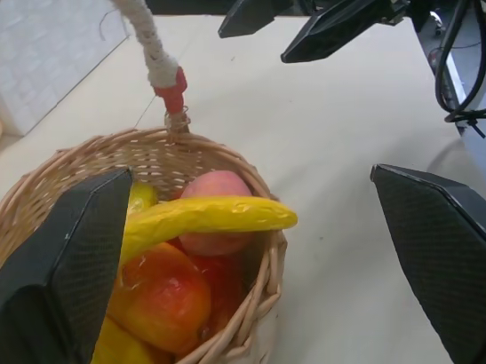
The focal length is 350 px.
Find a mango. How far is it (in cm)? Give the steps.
Position in the image: (161, 297)
Edges: (141, 338), (187, 257)
Apparent size = √((187 − 141)² + (338 − 257)²) = 93 px
Real size ≈ 5.2 cm
Depth = focal length × real size / apparent size = 350 × 5.2 / 93 = 19.6 cm
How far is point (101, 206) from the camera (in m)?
0.078
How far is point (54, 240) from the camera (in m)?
0.063
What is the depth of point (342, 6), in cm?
18.6
